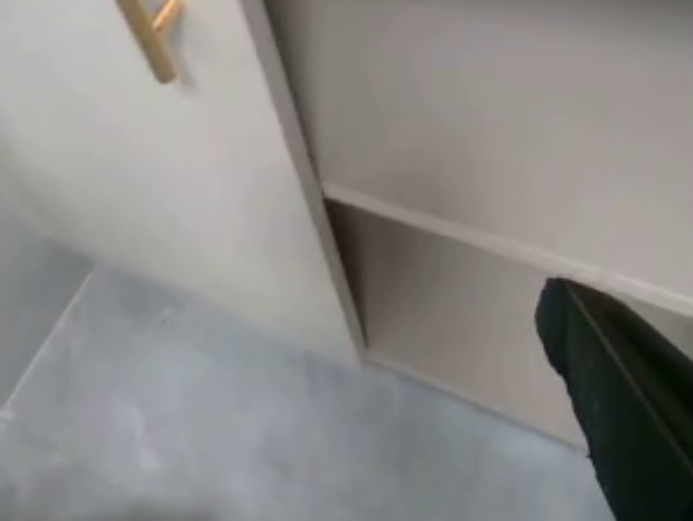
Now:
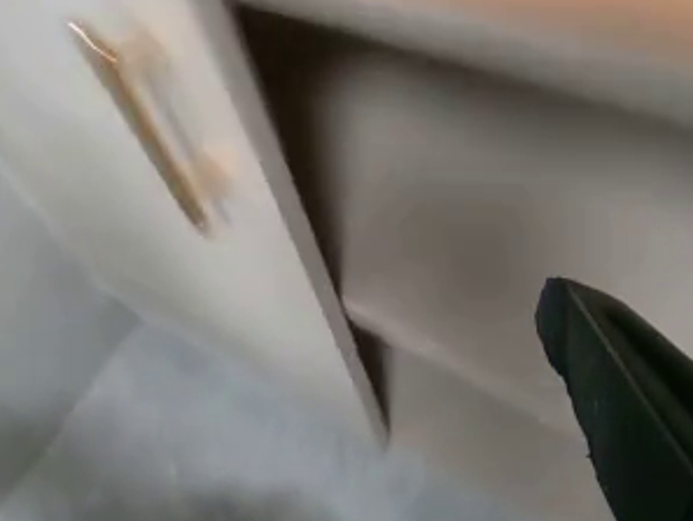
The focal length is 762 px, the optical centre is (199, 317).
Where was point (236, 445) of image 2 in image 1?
[202, 383]
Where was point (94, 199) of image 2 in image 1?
[28, 105]
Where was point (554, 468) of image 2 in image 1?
[541, 359]
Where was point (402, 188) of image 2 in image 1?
[368, 59]
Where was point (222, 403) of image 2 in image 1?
[183, 342]
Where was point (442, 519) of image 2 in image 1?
[425, 434]
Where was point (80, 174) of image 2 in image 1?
[10, 71]
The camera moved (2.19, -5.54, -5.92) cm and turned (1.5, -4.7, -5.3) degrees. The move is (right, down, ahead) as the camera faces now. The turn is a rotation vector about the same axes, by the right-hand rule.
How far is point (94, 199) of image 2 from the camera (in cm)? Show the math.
Match in image 1: (28, 105)
Lens distortion: small
Without the rotation = (28, 105) rotated by (-1.5, 4.7, 5.3) degrees = (112, 117)
Shift in y = 117 - 199 = -82 px
Pixels from centre = 117 - 317 = -200 px
Depth = (focal length × move down - pixels from centre × move ahead) / shift = (762 × (-5.54) - (-200) × (-5.92)) / (-82) = (-4221.48 - 1184) / (-82) = -5405.48 / (-82) = 65.9 cm
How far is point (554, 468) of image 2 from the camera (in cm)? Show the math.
Match in image 1: (541, 359)
Lens distortion: small
Without the rotation = (541, 359) rotated by (-1.5, 4.7, 5.3) degrees = (613, 417)
Shift in x = 613 - 554 = 59 px
Pixels from centre = 613 - 199 = 414 px
Depth = (focal length × move right - pixels from centre × move ahead) / shift = (762 × 2.19 - 414 × (-5.92)) / 59 = (1668.78 - (-2450.88)) / 59 = 4119.66 / 59 = 69.8 cm
